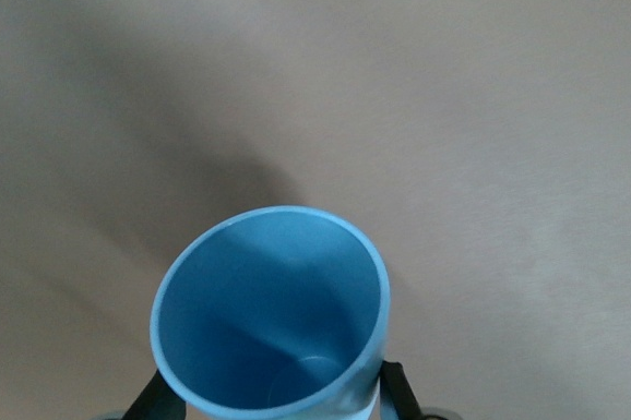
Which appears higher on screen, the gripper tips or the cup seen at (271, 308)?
the cup seen at (271, 308)
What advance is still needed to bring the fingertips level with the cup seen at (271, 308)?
15 millimeters
